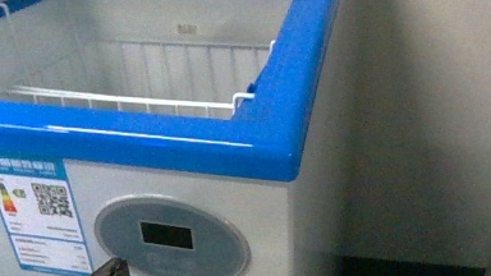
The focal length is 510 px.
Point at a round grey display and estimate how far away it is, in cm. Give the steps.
Pixel: (170, 239)
Endpoints: (105, 207), (239, 274)
Span in pixels = √((239 − 105)² + (274 − 207)²) = 150 px
Physical span ≈ 10.5 cm
Depth = focal length × physical span / span in pixels = 510 × 10.5 / 150 = 35.7 cm
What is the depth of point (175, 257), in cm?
36.5
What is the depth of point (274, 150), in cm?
30.4
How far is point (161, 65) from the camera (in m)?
0.917
